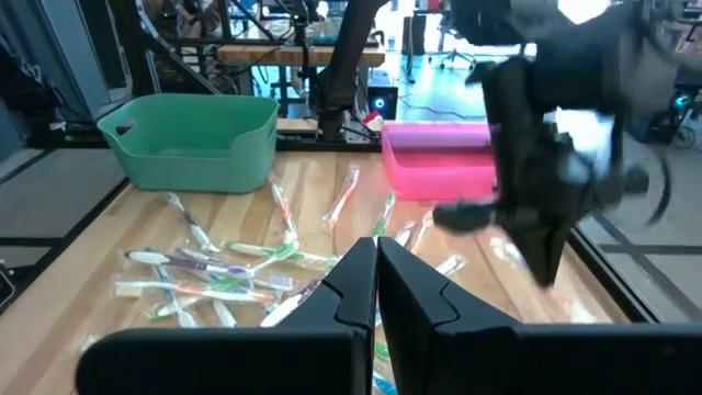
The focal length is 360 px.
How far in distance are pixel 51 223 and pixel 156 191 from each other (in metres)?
1.753

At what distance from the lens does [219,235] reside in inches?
20.53

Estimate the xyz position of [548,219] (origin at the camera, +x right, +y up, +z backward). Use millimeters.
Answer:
(174, -22, -309)

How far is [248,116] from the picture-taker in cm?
69.5

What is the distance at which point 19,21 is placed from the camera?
8.139ft

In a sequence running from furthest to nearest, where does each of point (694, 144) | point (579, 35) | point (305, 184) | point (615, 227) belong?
point (694, 144) → point (615, 227) → point (305, 184) → point (579, 35)

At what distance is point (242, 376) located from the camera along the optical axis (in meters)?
0.035

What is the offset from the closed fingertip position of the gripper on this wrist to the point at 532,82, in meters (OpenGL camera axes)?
(0.135, 0.107, -0.171)

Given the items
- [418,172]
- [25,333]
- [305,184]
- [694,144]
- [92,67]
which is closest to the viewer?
[25,333]

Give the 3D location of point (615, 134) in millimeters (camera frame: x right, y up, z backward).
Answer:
(200, 45, -264)

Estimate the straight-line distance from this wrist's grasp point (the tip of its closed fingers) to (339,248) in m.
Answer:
0.400

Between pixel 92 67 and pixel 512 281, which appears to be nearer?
pixel 512 281

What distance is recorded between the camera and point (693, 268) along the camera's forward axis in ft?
5.473

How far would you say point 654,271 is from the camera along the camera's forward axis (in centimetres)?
164.1

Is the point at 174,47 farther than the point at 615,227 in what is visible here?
No

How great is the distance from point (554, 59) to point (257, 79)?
174.4 centimetres

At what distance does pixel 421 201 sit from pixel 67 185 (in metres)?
2.409

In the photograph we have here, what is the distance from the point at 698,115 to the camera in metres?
2.845

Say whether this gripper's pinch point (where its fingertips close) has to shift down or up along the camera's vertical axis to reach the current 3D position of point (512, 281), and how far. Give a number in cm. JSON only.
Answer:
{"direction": "down", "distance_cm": 9.4}

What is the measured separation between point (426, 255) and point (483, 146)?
0.368 meters

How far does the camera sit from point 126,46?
2.083 feet

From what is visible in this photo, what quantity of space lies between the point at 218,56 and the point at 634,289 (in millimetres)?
1701

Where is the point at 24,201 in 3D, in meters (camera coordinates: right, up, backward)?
(-1.852, -0.039, -2.011)

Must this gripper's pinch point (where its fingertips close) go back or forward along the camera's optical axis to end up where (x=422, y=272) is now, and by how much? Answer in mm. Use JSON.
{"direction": "back", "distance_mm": 29}

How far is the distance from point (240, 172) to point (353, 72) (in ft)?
0.889

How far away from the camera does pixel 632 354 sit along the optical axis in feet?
0.115

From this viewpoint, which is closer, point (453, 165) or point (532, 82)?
point (532, 82)
